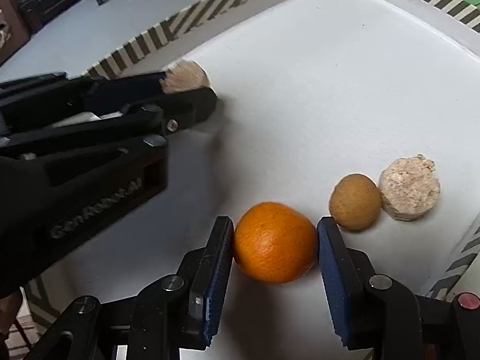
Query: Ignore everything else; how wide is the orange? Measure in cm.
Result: Maybe 3.2 centimetres.
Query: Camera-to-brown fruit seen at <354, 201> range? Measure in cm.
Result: 11.9 centimetres.
